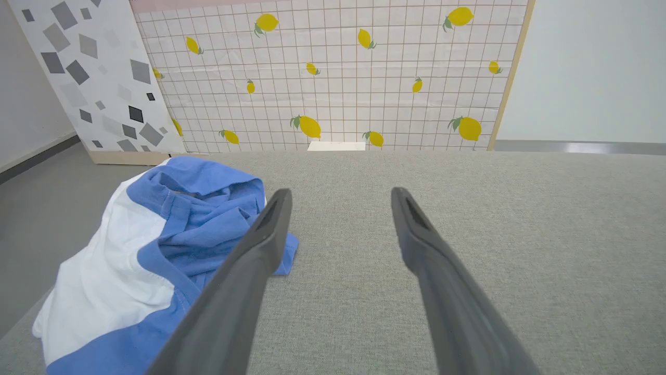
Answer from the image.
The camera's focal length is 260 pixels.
> whats closer to the camera pixel x=321, y=34 or pixel x=513, y=254
pixel x=513, y=254
> How far back is pixel x=145, y=158 relative to pixel x=433, y=20, as seen by the camera? Measure in cm. No need to be exact.
43 cm
> From where the camera stands, is pixel x=82, y=194 or pixel x=123, y=355 closer?
pixel x=123, y=355
> If you stretched a string from pixel x=433, y=20 straight to pixel x=513, y=254, how long would it be? Measure in cm. No need to be exact.
75 cm
